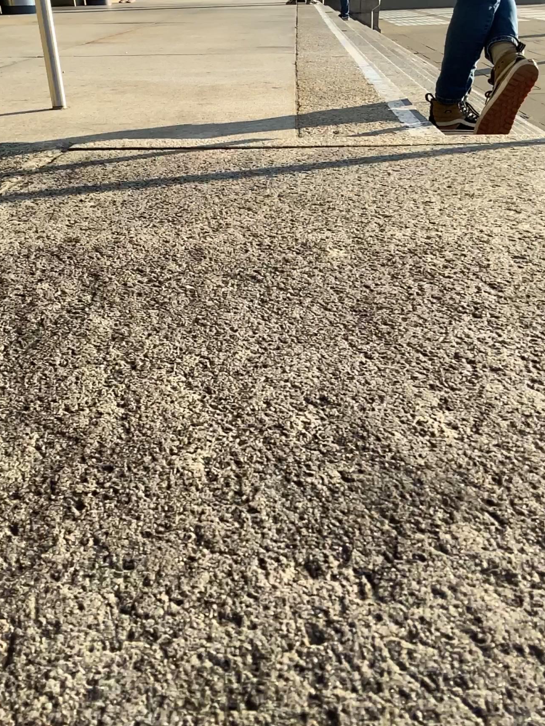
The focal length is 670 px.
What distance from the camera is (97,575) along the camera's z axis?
0.38 meters

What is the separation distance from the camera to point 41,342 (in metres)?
0.62

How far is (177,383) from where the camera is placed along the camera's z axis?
0.56m

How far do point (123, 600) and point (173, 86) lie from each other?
244 centimetres

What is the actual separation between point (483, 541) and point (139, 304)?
1.38 ft

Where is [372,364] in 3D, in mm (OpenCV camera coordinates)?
(86, 1, 574)

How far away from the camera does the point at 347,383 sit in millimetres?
550

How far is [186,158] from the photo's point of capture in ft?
4.37

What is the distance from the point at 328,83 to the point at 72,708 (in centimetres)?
257

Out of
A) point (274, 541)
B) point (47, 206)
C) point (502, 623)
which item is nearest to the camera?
point (502, 623)

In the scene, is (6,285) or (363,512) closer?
(363,512)

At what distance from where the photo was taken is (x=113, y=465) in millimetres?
468

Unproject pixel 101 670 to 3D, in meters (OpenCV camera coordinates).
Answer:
(-0.09, 0.15, 0.34)

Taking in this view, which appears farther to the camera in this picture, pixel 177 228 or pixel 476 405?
pixel 177 228

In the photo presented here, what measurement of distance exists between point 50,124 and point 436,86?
45.1 inches

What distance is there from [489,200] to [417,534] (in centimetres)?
71

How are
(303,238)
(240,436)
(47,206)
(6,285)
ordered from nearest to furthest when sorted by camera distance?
1. (240,436)
2. (6,285)
3. (303,238)
4. (47,206)

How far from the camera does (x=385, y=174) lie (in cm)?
114

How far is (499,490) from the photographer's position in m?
0.44

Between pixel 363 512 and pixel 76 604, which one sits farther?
pixel 363 512

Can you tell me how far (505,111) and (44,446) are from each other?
179cm

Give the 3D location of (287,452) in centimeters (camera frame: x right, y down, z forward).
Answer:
(1, 6, 48)

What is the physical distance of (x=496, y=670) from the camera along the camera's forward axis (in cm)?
33
